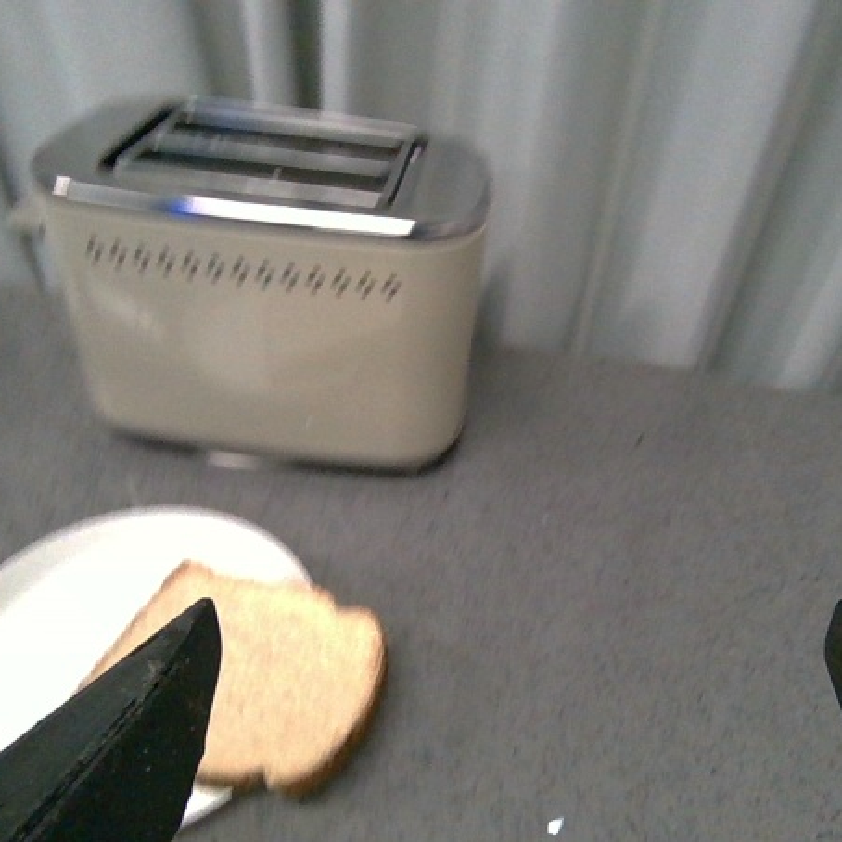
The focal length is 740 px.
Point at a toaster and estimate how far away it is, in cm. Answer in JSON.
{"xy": [267, 264], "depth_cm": 38.7}
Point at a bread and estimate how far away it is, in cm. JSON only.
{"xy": [301, 681], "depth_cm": 34.0}
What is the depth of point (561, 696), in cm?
38.3
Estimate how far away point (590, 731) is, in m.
0.369
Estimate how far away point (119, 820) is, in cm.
7.5
